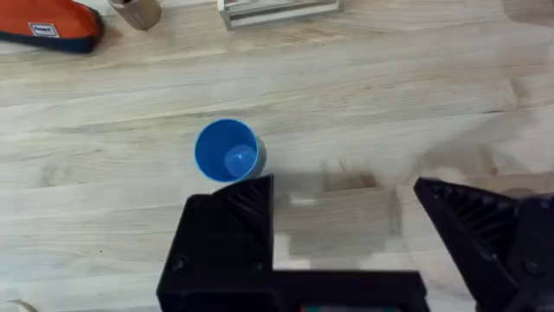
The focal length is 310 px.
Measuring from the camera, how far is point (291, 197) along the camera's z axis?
1.496ft

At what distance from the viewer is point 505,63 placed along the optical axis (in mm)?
457

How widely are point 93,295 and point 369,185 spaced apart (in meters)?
0.432

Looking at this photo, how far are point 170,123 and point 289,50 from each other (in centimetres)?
21.6

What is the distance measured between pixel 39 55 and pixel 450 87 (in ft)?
2.154

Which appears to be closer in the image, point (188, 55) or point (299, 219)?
point (299, 219)

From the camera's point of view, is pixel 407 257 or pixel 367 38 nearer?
pixel 407 257

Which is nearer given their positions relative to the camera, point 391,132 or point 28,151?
point 391,132

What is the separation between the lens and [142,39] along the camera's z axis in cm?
51.4

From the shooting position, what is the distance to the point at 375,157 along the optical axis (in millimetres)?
454

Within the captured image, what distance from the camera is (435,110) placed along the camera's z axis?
1.497 feet

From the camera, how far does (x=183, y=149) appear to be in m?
0.479

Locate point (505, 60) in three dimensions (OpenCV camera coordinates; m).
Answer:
(0.336, -0.144, 0.458)

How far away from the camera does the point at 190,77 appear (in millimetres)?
496

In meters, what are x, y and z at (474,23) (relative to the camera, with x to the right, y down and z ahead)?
(0.299, -0.202, 0.470)

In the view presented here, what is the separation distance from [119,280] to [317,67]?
1.420 ft

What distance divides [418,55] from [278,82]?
0.213 m

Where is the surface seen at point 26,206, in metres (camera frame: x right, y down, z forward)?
(-0.385, 0.074, 0.489)

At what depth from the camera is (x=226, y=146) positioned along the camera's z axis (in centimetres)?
44.7

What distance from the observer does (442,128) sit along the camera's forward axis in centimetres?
45.2

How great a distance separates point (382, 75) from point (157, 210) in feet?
1.279
